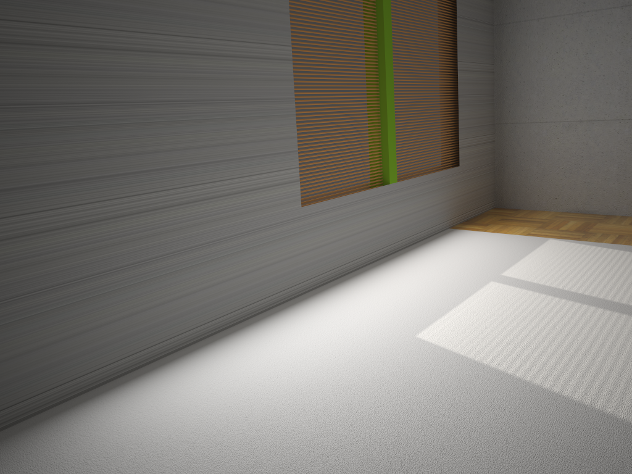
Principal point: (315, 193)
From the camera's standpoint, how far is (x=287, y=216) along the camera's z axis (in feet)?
13.0

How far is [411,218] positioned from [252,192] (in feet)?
7.27

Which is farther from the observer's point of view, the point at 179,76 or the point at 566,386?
the point at 179,76

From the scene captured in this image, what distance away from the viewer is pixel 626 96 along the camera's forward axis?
602cm

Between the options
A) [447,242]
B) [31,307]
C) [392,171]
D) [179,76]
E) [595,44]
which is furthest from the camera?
[595,44]

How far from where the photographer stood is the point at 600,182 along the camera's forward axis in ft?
20.7

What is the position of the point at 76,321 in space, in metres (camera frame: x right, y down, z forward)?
(-1.20, 0.64, 2.74)

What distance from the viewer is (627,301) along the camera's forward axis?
362 cm

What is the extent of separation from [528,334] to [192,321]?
199 cm

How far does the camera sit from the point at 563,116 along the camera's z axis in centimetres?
646

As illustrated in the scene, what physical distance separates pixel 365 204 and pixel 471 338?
1.79m

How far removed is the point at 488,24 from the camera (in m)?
6.67

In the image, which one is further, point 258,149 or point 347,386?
point 258,149

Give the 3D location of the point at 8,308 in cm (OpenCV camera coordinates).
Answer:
(-140, 52, 248)

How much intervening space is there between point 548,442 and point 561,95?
16.9 ft

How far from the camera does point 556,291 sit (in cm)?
389

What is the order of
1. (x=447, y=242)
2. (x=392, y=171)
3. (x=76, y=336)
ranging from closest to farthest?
(x=76, y=336) < (x=392, y=171) < (x=447, y=242)

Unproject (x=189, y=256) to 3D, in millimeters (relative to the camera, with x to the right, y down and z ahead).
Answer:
(-757, 378, 3271)

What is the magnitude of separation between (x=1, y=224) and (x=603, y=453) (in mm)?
2672

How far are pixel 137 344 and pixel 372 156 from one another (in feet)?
8.81

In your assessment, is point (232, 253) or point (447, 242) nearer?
point (232, 253)

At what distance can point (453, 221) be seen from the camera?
6161mm

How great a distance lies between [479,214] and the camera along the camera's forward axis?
265 inches
